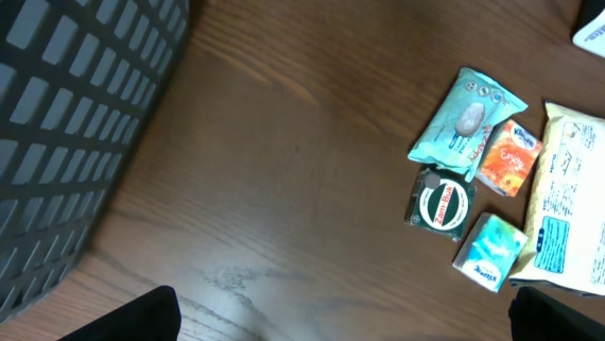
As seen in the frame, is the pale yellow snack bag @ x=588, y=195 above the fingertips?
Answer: Yes.
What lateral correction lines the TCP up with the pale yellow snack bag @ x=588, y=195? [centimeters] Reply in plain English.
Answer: Lining my fingers up with the pale yellow snack bag @ x=588, y=195 takes a sideways move of 27.5 centimeters right.
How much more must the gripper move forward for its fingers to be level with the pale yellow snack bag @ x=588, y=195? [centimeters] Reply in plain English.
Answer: The remaining forward travel before the fingers are even with the pale yellow snack bag @ x=588, y=195 is 26.7 centimeters.
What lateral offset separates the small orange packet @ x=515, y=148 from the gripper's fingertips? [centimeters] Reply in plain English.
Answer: Compared with the fingertips, the small orange packet @ x=515, y=148 sits off to the side by 19.2 centimeters right.
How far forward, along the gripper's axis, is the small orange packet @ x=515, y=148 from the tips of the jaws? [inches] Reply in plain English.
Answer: Looking down the gripper's axis, the fingertips are behind the small orange packet @ x=515, y=148 by 11.4 inches.
